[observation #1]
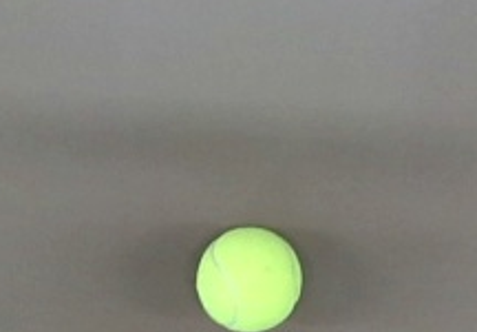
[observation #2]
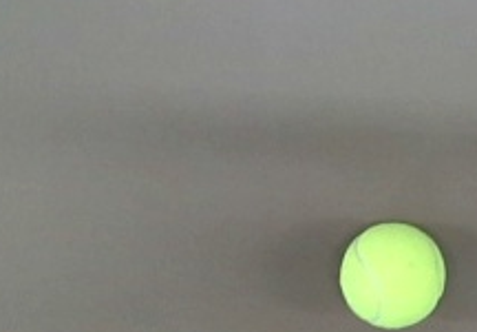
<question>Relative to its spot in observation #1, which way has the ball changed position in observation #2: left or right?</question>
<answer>Right</answer>
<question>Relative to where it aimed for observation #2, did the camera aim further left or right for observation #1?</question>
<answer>Right</answer>
